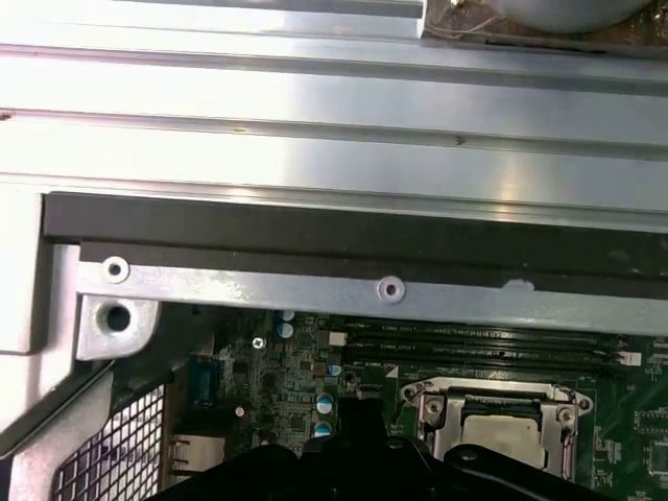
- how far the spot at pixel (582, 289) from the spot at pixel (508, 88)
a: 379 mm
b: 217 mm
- b: 217 mm
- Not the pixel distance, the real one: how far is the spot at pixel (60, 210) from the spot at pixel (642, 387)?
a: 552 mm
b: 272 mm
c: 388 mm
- b: 272 mm
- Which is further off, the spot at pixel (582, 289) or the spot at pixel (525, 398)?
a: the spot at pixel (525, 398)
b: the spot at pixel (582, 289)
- a: the spot at pixel (525, 398)
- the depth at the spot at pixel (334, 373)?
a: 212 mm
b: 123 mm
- a: 212 mm
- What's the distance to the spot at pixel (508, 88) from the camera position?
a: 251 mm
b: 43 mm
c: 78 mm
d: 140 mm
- a: 251 mm
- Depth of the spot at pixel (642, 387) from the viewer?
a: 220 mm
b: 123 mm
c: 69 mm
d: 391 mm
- a: 220 mm
